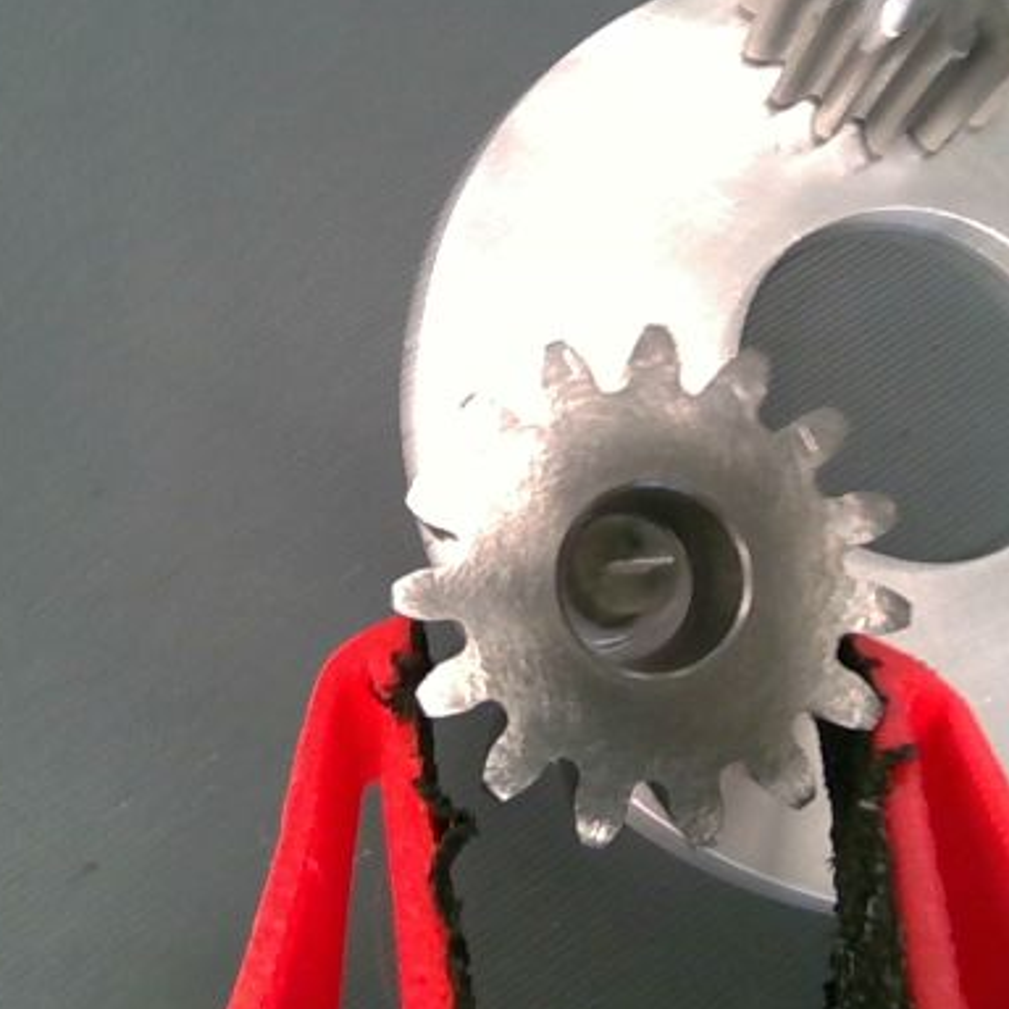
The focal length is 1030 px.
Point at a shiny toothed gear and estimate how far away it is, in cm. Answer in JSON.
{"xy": [639, 550], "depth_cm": 8.8}
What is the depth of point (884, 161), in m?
0.145
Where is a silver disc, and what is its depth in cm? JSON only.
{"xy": [639, 190], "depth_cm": 14.0}
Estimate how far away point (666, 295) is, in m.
0.137
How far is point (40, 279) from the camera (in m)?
0.138
